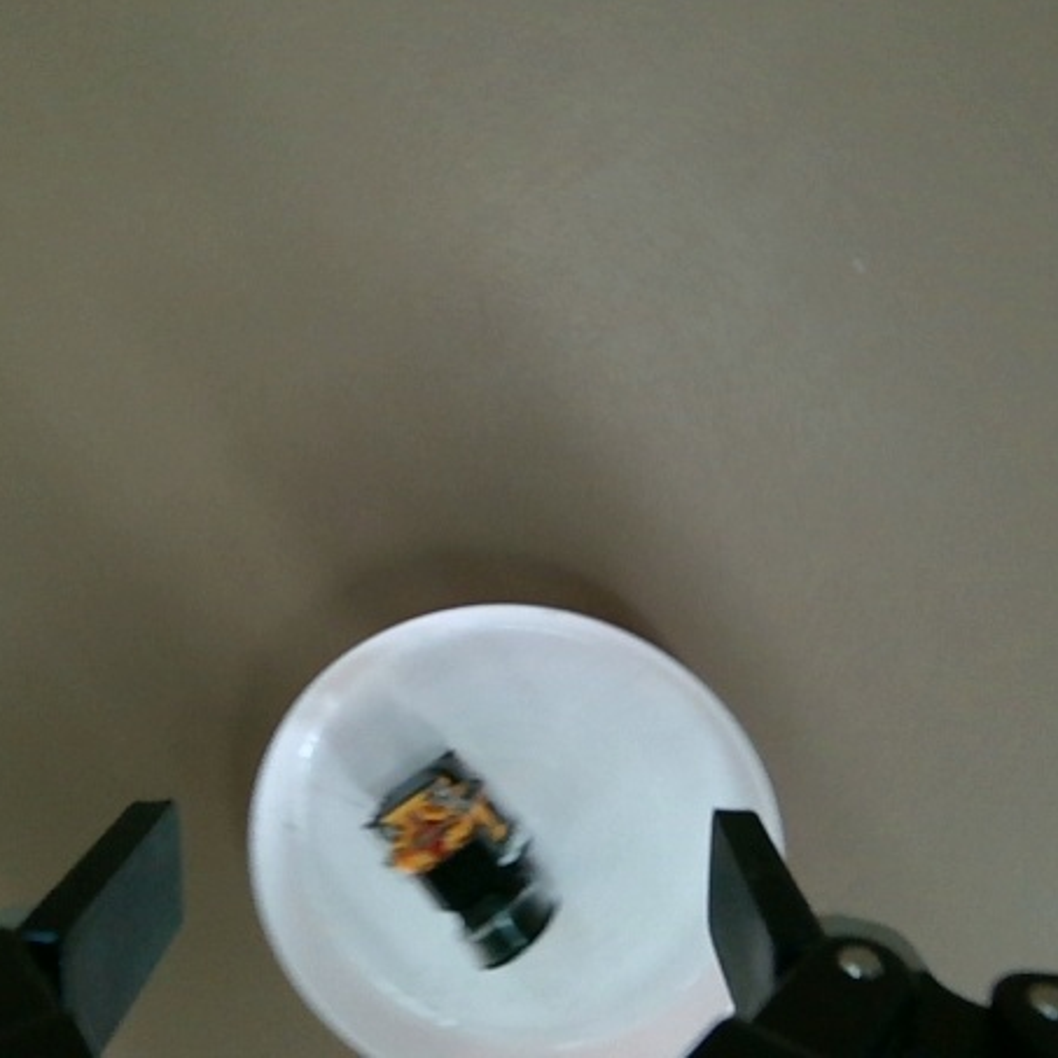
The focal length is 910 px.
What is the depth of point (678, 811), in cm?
31.6
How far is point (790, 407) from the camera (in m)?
0.304
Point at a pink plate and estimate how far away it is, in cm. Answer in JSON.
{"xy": [659, 708], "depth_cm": 31.1}
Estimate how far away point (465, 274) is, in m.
0.308
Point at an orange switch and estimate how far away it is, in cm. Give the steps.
Position in the image: (458, 853)
Edge pixels: (401, 788), (536, 937)
Span in the image = √((536 - 401)² + (937 - 788)²) = 201 px
Real span ≈ 6.6 cm
Depth = focal length · real span / span in the image = 910 · 6.6 / 201 = 29.9 cm
